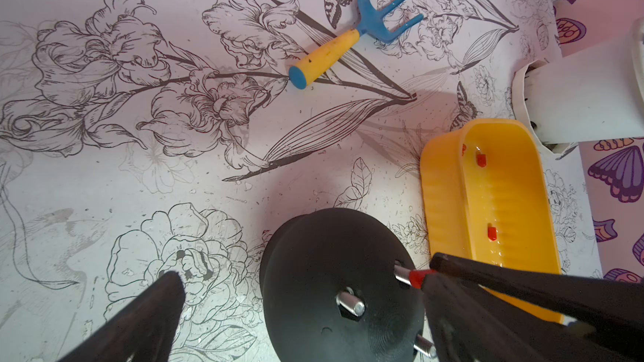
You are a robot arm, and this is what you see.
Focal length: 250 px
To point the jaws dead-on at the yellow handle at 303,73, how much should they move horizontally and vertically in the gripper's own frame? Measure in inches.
Left 0.1 in, up 1.5 in.
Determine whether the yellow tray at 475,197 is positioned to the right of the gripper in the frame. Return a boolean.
True
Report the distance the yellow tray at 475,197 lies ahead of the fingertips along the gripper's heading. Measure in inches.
9.1 in.
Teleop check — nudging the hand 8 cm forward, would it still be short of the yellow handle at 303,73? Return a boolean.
True
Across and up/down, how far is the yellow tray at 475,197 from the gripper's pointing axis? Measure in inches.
Right 9.9 in, down 5.5 in.
